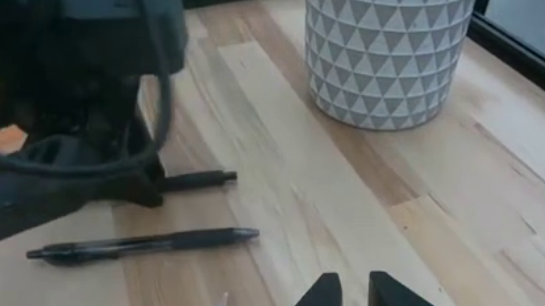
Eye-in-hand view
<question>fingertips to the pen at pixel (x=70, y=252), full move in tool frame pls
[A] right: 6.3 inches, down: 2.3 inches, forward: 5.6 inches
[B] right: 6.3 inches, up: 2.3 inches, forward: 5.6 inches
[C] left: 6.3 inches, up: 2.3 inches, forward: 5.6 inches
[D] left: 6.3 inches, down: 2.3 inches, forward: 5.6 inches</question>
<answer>D</answer>
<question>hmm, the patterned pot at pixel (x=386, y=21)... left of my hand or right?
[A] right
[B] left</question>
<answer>A</answer>
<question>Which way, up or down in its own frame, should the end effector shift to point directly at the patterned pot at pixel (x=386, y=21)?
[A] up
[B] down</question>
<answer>A</answer>
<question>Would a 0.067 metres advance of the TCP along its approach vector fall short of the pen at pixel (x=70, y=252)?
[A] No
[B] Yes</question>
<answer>B</answer>
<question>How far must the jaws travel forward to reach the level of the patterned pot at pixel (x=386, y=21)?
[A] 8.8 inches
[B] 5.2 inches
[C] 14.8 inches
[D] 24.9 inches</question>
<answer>A</answer>
